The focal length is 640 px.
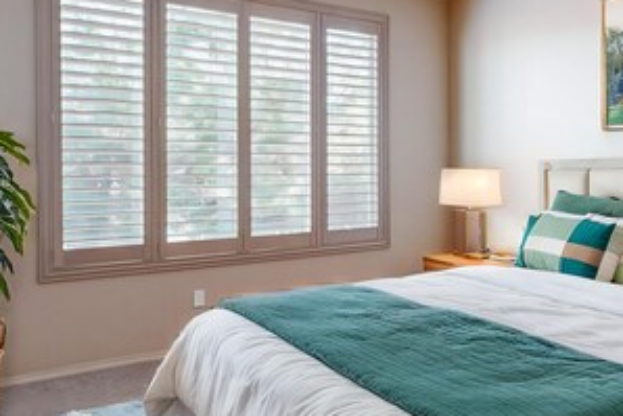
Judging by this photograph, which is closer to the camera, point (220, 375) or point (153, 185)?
point (220, 375)

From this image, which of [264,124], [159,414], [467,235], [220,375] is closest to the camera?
[220,375]

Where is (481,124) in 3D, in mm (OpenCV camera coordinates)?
(1387, -681, 5002)

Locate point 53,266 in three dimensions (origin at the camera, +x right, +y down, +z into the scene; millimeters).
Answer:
(-1489, 329, 3869)

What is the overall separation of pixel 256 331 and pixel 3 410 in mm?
1697

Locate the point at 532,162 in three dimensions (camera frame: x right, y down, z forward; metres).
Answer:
(1.62, -0.34, 4.51)

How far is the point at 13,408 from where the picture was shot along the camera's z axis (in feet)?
11.4

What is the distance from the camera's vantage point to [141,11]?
401 cm

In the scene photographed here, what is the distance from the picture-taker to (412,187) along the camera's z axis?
17.3ft

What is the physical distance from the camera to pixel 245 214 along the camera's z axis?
4.48 metres

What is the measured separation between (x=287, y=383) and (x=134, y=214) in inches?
91.1

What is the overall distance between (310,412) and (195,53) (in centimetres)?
292

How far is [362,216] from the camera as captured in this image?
5051 millimetres

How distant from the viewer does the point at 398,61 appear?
509 cm

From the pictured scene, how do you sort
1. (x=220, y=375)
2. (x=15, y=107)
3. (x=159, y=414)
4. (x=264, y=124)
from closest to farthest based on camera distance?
(x=220, y=375), (x=159, y=414), (x=15, y=107), (x=264, y=124)

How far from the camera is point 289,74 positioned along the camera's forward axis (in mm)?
4589

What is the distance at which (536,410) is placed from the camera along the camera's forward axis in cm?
164

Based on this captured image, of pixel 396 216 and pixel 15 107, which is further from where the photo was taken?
pixel 396 216

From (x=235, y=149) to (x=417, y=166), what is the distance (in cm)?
165

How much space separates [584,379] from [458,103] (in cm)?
372

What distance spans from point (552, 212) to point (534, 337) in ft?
5.36

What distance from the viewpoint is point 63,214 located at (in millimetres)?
3892

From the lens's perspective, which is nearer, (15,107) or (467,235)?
(15,107)
